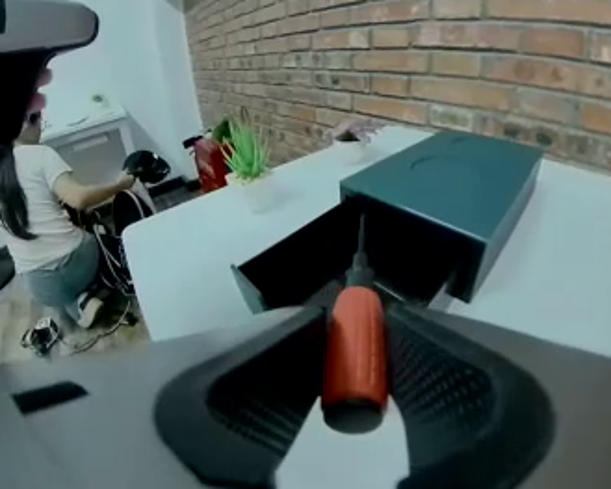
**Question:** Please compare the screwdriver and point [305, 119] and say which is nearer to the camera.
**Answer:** The screwdriver, by the look of it.

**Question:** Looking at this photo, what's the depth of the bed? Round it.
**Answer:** I can't find the bed in this picture.

